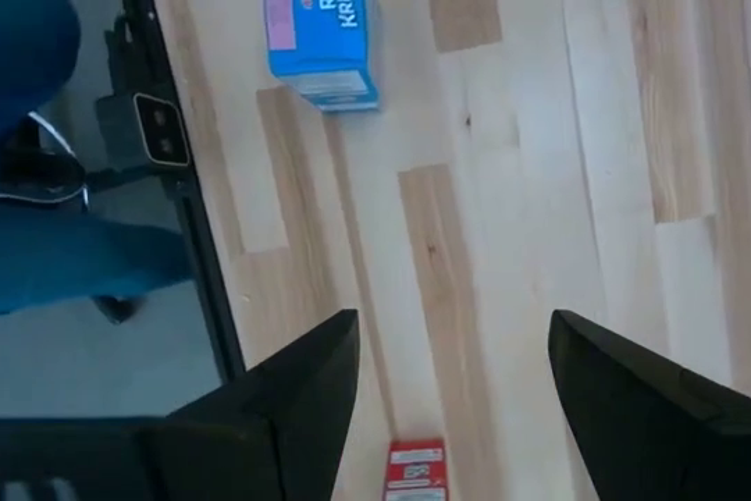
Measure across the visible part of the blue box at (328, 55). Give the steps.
Real size ≈ 4.5 cm
Edge pixels: (267, 55), (369, 55)
Apparent size = 369 − 267 = 102 px
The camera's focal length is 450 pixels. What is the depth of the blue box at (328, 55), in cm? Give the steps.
Distance = focal length × real size ÷ apparent size = 450 × 4.5 ÷ 102 = 19.9 cm
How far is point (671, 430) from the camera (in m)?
0.063
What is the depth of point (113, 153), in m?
0.269
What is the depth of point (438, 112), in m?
0.316
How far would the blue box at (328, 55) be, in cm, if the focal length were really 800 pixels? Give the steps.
Distance = focal length × real size ÷ apparent size = 800 × 4.5 ÷ 102 = 35.3 cm
